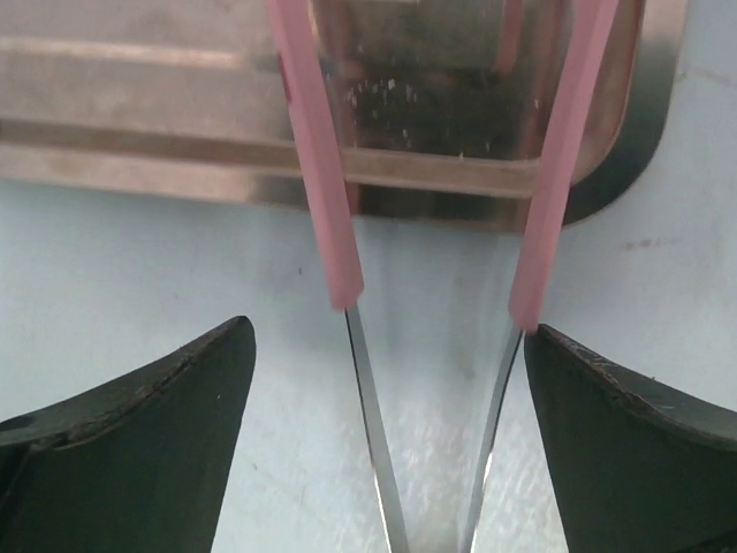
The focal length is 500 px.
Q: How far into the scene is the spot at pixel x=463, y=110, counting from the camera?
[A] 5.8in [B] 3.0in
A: [A]
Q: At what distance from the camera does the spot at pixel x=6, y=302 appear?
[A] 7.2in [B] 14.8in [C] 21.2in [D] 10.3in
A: [A]
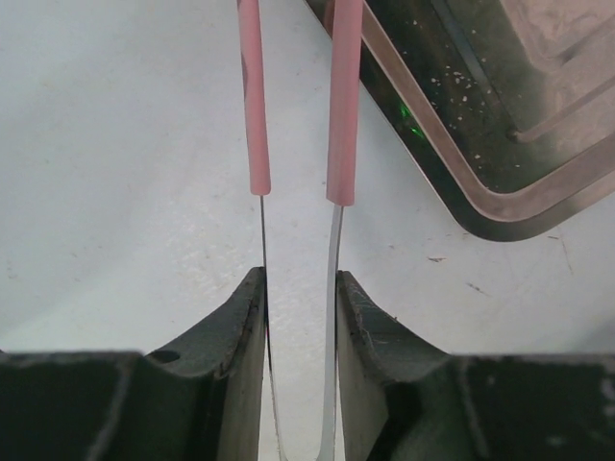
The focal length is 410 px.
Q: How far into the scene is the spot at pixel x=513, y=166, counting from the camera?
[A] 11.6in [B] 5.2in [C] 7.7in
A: [C]
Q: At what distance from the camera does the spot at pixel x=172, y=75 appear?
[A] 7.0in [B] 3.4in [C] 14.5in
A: [A]
